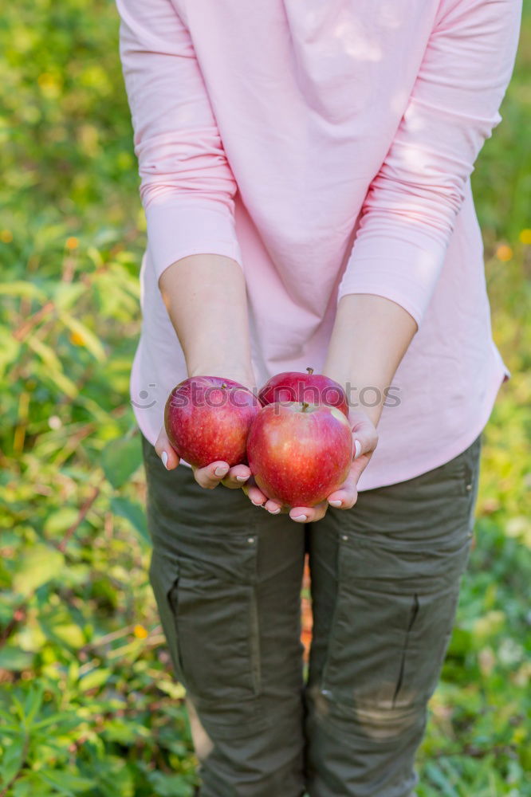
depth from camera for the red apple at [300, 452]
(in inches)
40.1 inches.
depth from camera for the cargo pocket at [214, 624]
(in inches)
47.6 inches.
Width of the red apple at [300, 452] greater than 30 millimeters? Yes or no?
Yes.
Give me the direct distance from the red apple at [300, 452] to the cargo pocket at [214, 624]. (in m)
0.261 meters.
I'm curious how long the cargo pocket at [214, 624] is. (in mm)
184 millimeters.
